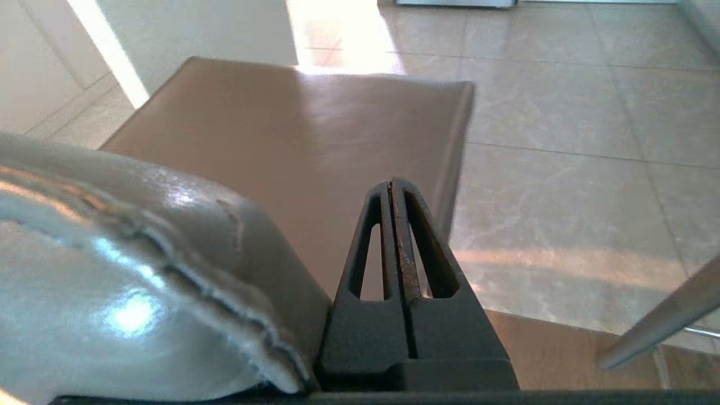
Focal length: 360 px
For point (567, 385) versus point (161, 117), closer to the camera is point (161, 117).
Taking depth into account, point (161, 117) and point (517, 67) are 154 centimetres apart.
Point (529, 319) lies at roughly 85 centimetres from the camera.
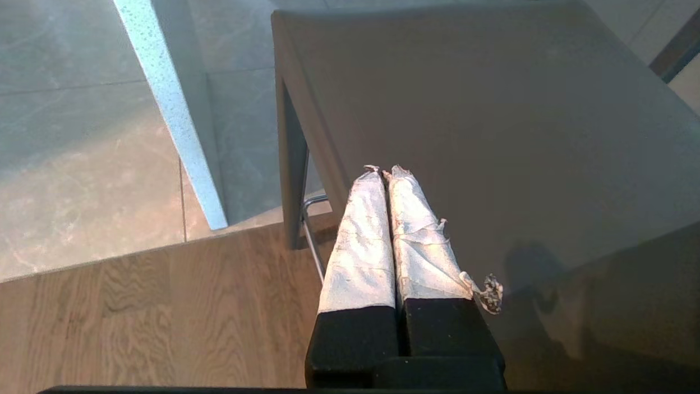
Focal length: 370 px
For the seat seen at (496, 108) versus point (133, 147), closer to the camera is the seat seen at (496, 108).
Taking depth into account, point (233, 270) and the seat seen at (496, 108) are 67 centimetres apart.
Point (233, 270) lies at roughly 82 centimetres from the camera.
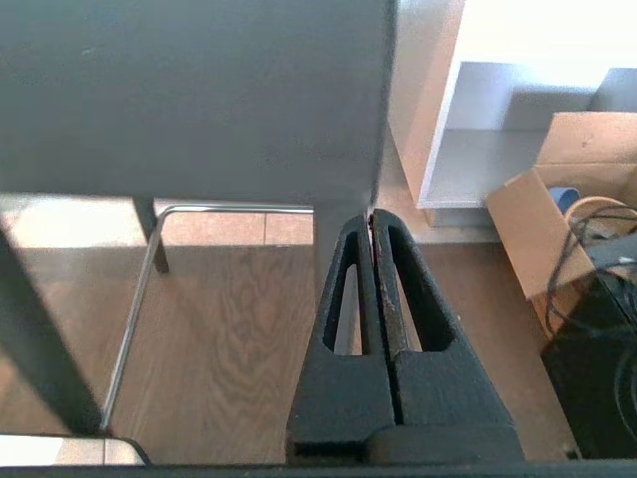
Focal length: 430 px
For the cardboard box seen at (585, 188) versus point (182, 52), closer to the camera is point (182, 52).
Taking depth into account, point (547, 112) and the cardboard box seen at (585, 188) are 34 centimetres apart.
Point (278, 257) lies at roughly 101 centimetres from the camera.
